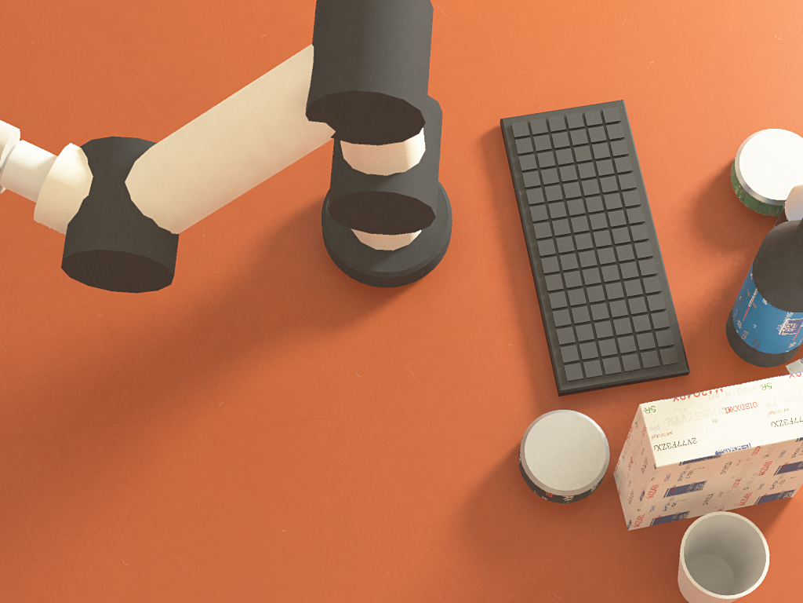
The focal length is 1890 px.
How far is the box at (713, 451) from where the picture was taken? Spell it out.
Answer: One hundred sixty centimetres
Find the distance between point (96, 232) and the camera. Spell it out.
Answer: One hundred sixty-two centimetres
Can you tell if the keyboard at (593, 248) is more than 240 centimetres away from the camera? Write 1 for yes and 0 for no.
Answer: 0
